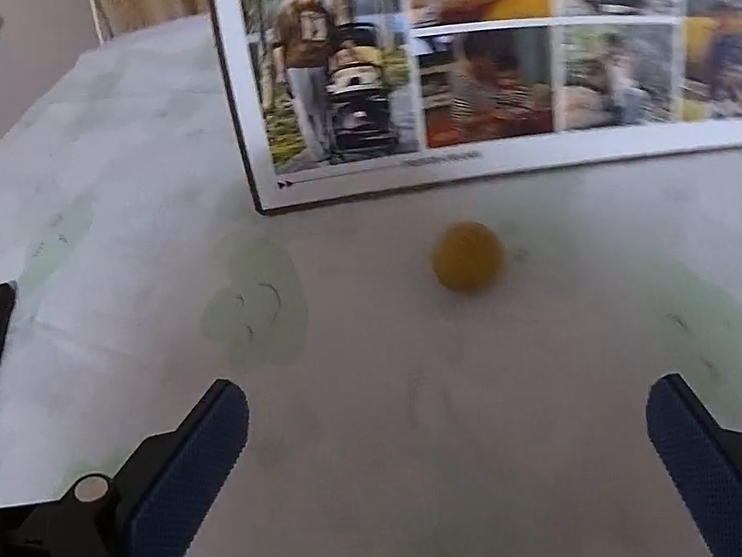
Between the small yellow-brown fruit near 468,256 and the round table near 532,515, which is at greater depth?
The small yellow-brown fruit
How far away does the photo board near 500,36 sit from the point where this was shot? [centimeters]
20.1 cm
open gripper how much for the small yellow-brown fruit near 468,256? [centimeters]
2.7 cm
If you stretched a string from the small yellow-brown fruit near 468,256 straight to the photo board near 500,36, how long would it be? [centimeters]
9.6 cm
